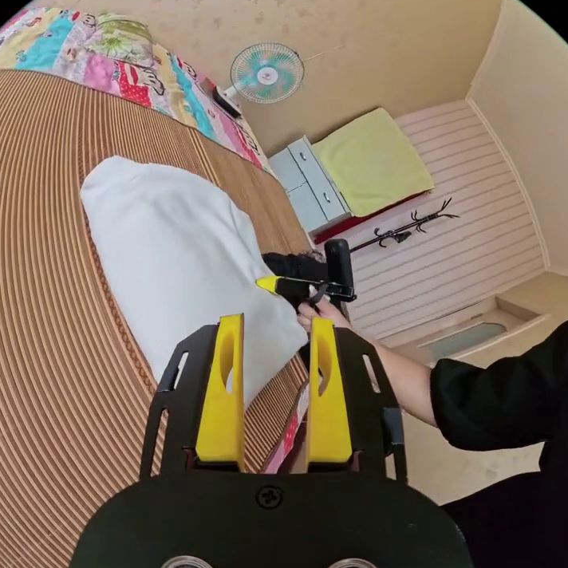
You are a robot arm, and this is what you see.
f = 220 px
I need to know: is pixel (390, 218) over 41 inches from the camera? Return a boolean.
True

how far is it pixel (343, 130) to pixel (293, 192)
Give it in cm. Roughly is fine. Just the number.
89

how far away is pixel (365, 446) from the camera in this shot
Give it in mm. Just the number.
57

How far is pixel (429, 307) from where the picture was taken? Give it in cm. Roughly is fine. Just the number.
233

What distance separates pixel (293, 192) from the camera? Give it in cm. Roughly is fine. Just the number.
211

